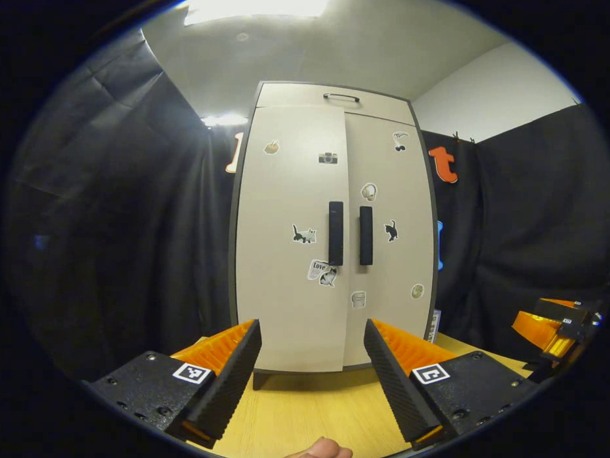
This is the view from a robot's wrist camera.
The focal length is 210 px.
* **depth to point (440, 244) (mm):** 1029
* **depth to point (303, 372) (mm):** 378
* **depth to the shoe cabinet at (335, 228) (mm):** 422
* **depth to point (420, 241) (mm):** 497
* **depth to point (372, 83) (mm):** 1594
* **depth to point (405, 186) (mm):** 510
